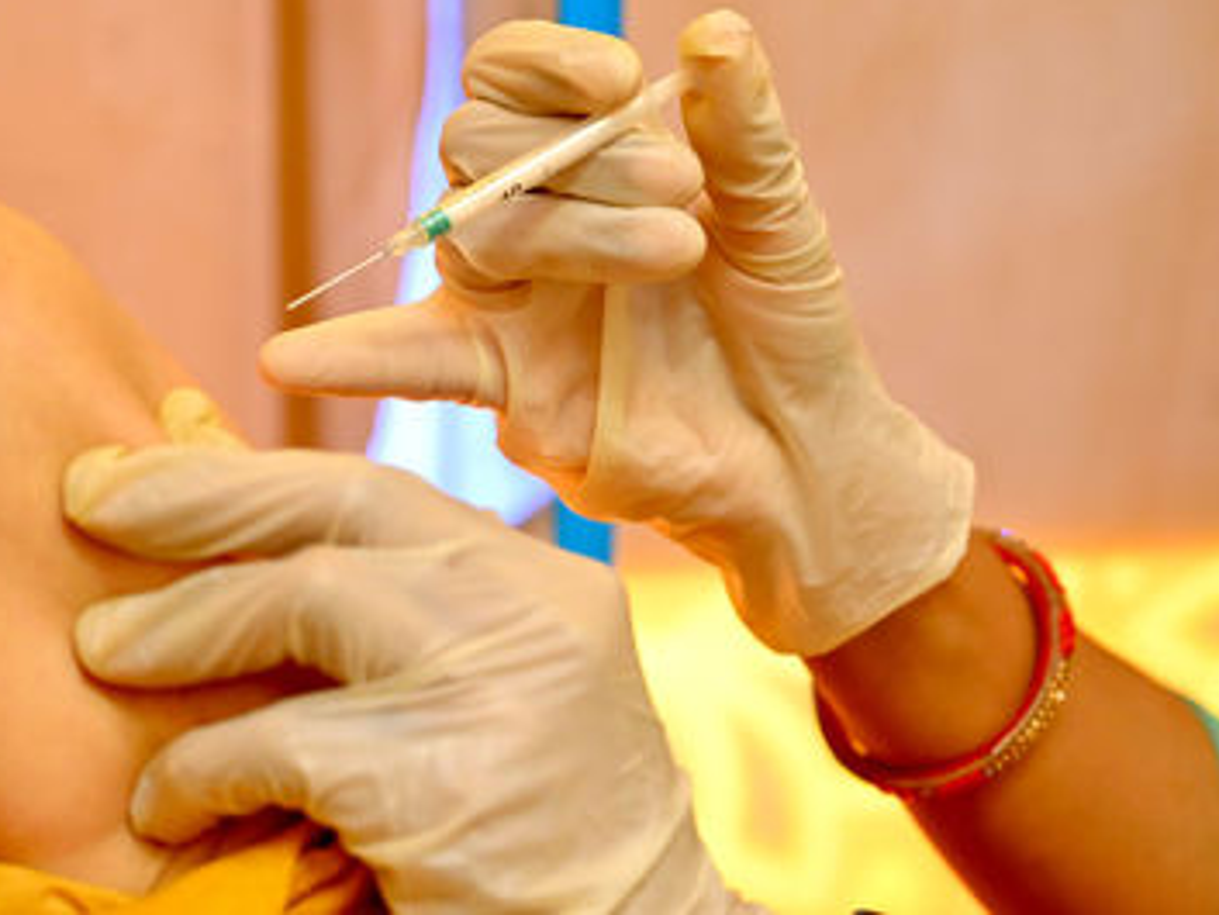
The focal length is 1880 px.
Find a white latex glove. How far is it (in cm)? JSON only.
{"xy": [671, 340], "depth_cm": 38.8}
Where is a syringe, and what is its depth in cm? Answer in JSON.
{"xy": [512, 181], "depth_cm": 33.3}
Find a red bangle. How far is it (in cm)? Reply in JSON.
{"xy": [1016, 726], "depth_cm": 41.6}
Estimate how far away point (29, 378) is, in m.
0.33
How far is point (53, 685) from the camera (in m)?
0.32
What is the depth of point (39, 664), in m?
0.32
